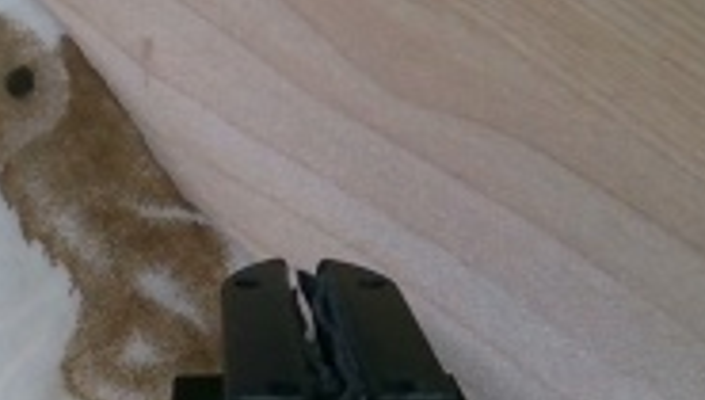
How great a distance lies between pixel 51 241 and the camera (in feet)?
0.396

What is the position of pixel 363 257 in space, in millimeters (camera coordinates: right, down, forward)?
(1, 9, 124)

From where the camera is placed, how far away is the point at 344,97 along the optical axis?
0.137 meters

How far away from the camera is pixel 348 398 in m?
0.078

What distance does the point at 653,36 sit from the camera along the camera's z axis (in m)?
0.146

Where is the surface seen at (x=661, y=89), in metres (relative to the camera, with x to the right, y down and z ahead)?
(0.048, -0.017, 0.141)

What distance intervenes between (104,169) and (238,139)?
0.022 m

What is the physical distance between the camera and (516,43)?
144 mm

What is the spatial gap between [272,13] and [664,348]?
8.1 centimetres

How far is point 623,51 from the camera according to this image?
0.473ft

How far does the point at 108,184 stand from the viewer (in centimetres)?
12.6

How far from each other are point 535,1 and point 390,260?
0.054 meters

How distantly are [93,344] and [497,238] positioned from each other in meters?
0.061

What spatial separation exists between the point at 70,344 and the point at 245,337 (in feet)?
0.143

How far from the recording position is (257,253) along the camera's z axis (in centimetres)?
12.3

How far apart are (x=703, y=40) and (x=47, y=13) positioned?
0.109 metres

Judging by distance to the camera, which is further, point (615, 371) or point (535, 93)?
point (535, 93)

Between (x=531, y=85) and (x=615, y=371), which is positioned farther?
(x=531, y=85)

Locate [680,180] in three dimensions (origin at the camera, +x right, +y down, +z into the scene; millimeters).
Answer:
(48, -2, 133)

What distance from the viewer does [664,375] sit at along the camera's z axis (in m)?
0.119
